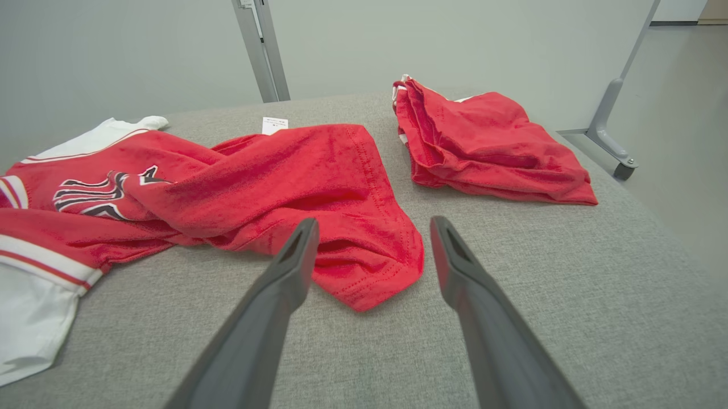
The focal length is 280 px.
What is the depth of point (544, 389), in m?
0.052
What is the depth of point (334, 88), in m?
0.763
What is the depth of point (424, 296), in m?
0.183
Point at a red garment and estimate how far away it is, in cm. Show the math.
Position in the image: (484, 152)
Opposite edges: (399, 128), (577, 160)
Apparent size = √((577 − 399)² + (160 − 128)²) = 181 px
Physical size ≈ 16.1 cm
Depth = focal length × physical size / apparent size = 280 × 16.1 / 181 = 24.9 cm
